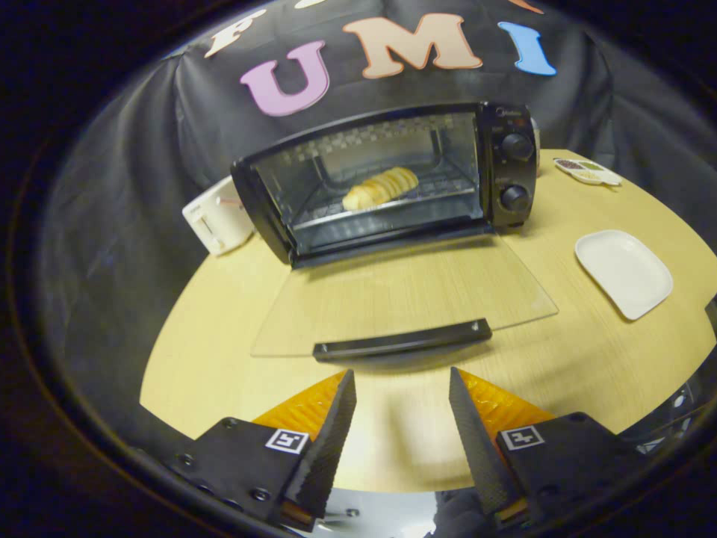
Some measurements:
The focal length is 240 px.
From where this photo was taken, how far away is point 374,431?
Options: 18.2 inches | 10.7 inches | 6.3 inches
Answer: 6.3 inches
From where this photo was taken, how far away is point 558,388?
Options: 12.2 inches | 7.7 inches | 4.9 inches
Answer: 4.9 inches
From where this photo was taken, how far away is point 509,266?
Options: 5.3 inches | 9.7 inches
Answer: 9.7 inches
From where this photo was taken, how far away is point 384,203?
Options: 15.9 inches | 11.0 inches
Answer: 11.0 inches
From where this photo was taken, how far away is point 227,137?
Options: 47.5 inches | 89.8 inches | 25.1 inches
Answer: 25.1 inches
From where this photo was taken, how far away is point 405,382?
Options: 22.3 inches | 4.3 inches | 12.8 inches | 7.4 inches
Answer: 7.4 inches
